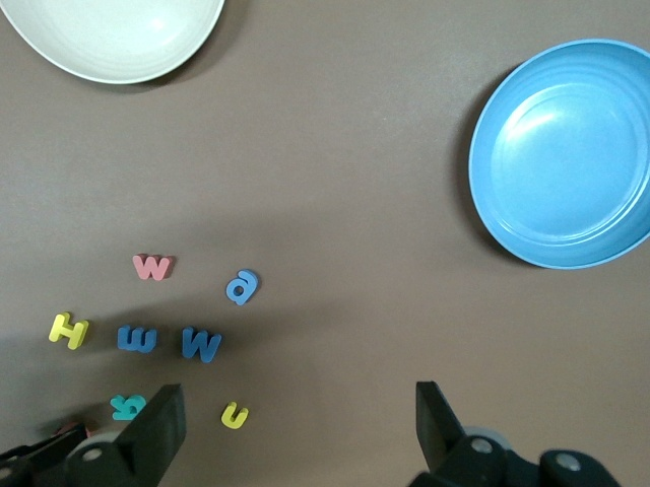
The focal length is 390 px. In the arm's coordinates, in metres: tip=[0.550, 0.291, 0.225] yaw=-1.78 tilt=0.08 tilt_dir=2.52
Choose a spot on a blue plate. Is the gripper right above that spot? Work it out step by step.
Blue plate: pixel (559, 152)
Going straight down, the gripper lands at: (321, 261)
Gap right in the picture: about 0.223 m
Gap up in the picture: about 0.102 m
Picture right, in the arm's axes = (cos(yaw), sin(yaw)) = (cos(-1.78), sin(-1.78)) = (-0.208, -0.978)
Picture up, in the arm's axes = (-sin(yaw), cos(yaw)) = (0.978, -0.208)
Move = gap right * picture right + gap up * picture up = 0.223 * (-0.208, -0.978) + 0.102 * (0.978, -0.208) = (0.053, -0.239) m
New position = tip + move = (0.550, 0.291) + (0.053, -0.239) = (0.603, 0.052) m
Distance to move = sqrt(0.053^2 + (-0.239)^2) = 0.245 m
Lined up (within 0.02 m)? 0.245 >= 0.02, so no
